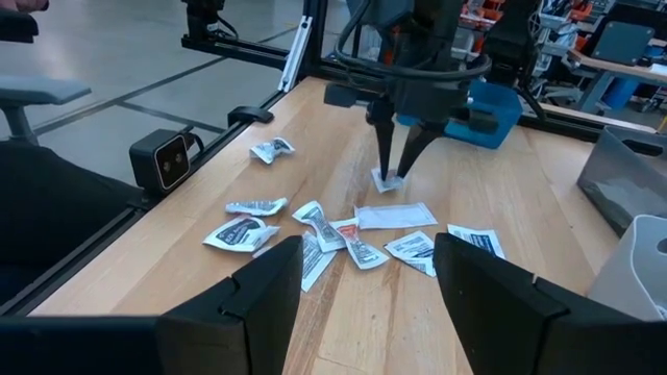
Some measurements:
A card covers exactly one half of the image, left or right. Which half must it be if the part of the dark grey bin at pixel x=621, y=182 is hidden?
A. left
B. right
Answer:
B. right
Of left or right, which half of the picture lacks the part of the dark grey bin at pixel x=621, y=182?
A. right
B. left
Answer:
B. left
